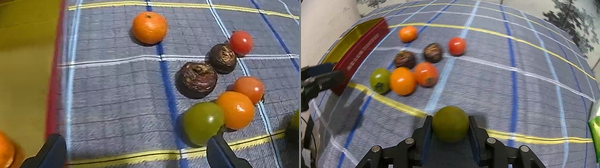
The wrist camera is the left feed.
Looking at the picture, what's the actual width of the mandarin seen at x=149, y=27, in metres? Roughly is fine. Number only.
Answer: 0.04
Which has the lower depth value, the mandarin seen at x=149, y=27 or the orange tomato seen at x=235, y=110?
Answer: orange tomato
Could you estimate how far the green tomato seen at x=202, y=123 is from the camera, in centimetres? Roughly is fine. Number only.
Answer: 16
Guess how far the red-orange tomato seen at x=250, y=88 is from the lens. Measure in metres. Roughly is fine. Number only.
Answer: 0.18
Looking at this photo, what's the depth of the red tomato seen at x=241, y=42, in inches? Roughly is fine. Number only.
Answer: 9
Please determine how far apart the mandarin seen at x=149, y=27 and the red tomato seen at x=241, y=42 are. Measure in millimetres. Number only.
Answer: 115
